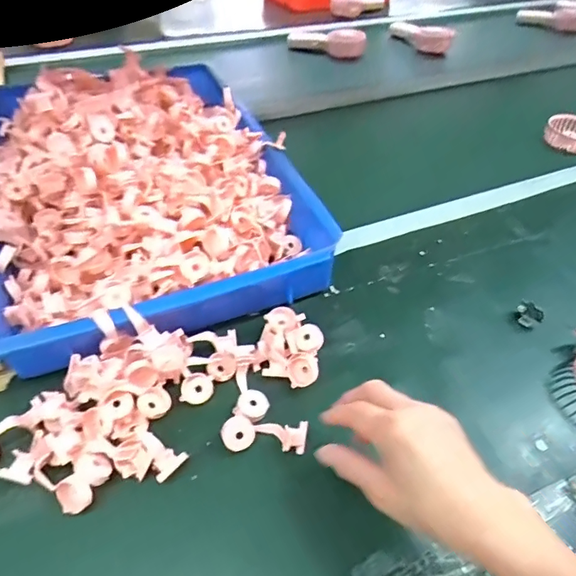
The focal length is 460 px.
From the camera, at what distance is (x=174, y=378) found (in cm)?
44.4

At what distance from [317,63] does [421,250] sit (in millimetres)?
938

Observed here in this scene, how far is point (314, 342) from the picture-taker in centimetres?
46.7

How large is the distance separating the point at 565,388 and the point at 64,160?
589 millimetres

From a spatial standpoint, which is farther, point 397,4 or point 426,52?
point 397,4

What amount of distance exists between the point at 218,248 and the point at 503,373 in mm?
326

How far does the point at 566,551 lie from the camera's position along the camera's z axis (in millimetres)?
294

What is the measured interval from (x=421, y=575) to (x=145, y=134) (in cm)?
56.5

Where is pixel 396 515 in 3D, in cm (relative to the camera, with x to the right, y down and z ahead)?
(7.3, 15.4, 31.1)

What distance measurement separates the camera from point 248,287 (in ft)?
1.607

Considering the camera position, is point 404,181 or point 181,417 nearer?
point 181,417

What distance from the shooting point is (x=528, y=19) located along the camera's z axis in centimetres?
132.6

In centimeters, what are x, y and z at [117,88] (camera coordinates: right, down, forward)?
(-22.9, -26.9, 61.8)

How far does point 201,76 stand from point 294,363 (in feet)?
1.882

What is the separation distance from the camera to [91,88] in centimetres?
66.8

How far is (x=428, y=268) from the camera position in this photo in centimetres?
57.6

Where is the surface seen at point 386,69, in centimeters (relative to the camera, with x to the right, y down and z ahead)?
(27.5, -61.3, 128.9)

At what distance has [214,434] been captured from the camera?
422mm

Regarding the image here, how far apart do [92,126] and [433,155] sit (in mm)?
1456

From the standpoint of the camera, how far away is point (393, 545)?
373 mm

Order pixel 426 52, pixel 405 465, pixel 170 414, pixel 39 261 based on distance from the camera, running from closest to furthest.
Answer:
1. pixel 405 465
2. pixel 170 414
3. pixel 39 261
4. pixel 426 52

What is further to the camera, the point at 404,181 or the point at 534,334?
the point at 404,181

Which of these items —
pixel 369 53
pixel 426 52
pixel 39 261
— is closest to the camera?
pixel 39 261
